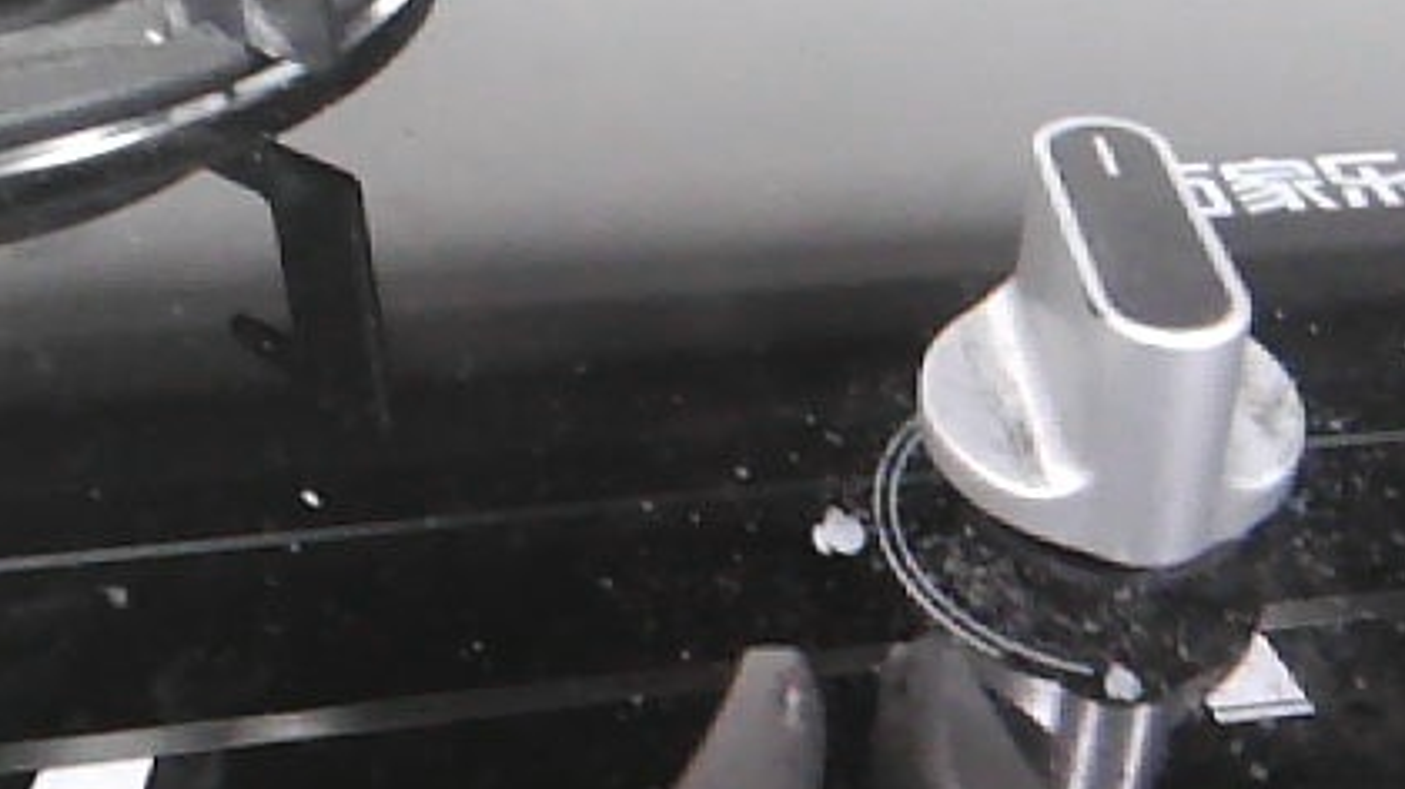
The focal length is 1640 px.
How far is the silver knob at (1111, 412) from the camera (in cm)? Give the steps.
Real size ≈ 3.6 cm
Opposite edges: (1048, 539), (1205, 225)
Size in the image = √((1205 − 1048)² + (539 − 225)²) = 351 px
Distance = focal length × real size / size in the image = 1640 × 3.6 / 351 = 16.8 cm
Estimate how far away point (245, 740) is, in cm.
16.6
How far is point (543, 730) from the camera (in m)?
0.17
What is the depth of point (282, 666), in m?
0.17
